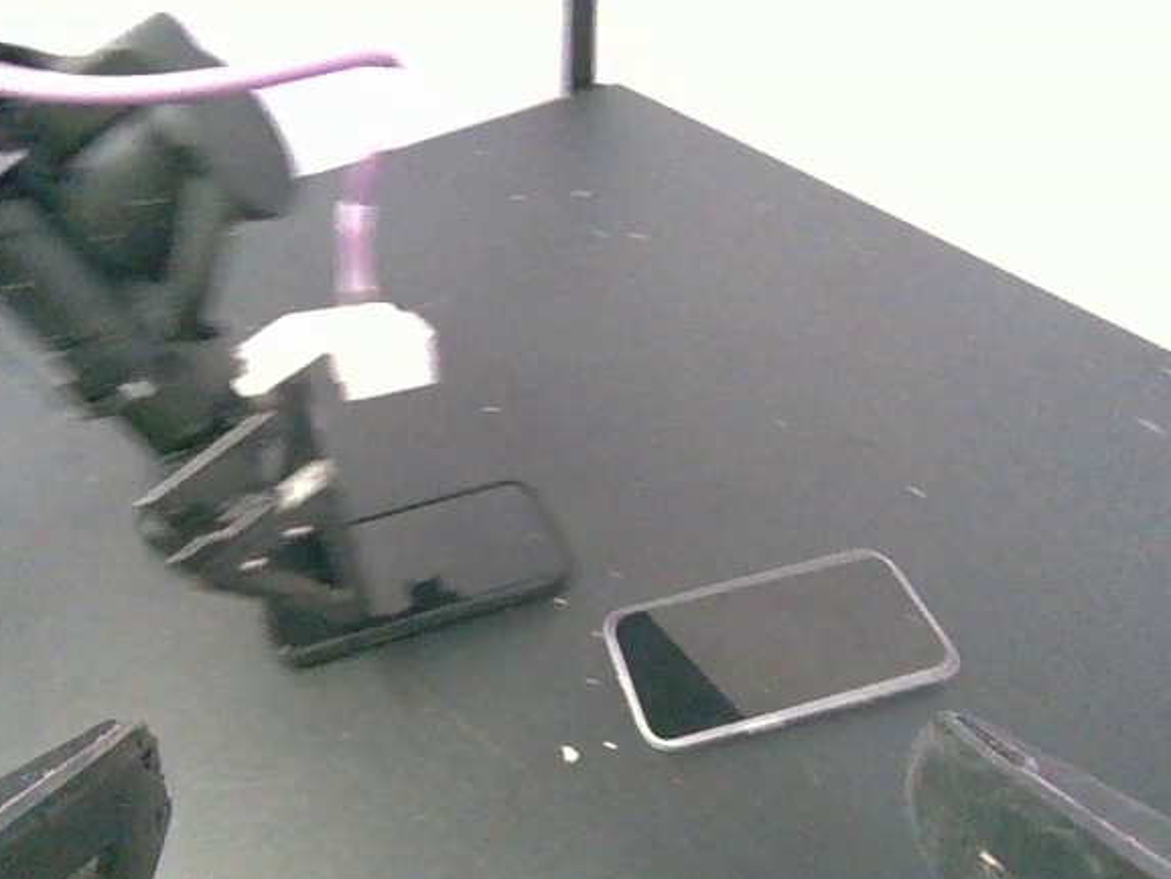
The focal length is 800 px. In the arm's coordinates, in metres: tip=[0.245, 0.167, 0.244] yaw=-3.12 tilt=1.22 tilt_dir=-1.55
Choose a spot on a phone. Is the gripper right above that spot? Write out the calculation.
Phone: at (753, 654)
Going straight down, the gripper lands: below the picture
Gap right in the picture: about 0.098 m
Gap up in the picture: about 0.156 m
Picture right, in the arm's axes = (cos(yaw), sin(yaw)) = (cos(-3.12), sin(-3.12)) = (-1.000, -0.022)
Picture up, in the arm's axes = (-sin(yaw), cos(yaw)) = (0.022, -1.000)
Move = gap right * picture right + gap up * picture up = 0.098 * (-1.000, -0.022) + 0.156 * (0.022, -1.000) = (-0.095, -0.158) m
Goal = tip + move = (0.245, 0.167) + (-0.095, -0.158) = (0.150, 0.009) m
Distance to move = sqrt((-0.095)^2 + (-0.158)^2) = 0.184 m
Lined up (within 0.02 m)? 0.184 >= 0.02, so no
